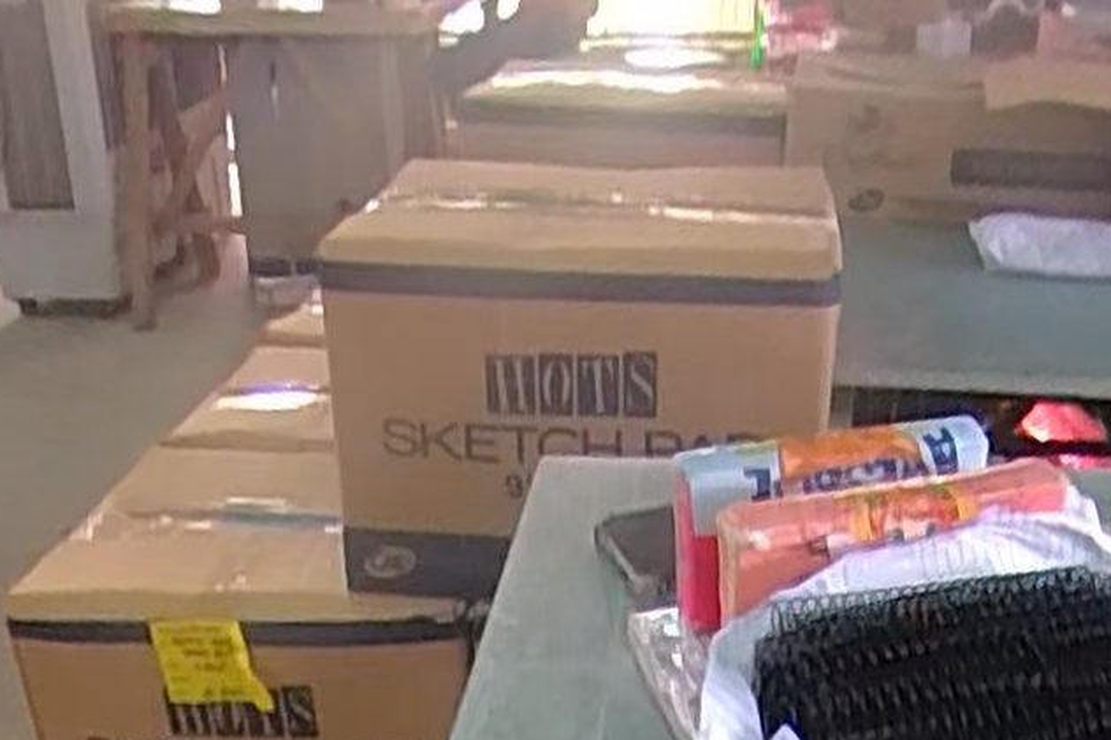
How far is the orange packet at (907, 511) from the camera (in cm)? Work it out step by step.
Edge pixels: (719, 589), (1063, 471)
True size ~ 15.9 cm
Size in the image = sqrt((1063 - 719)**2 + (589 - 471)**2) = 364 px
Focal length ~ 1290 px
Distance = focal length * true size / size in the image = 1290 * 15.9 / 364 = 56.3 cm
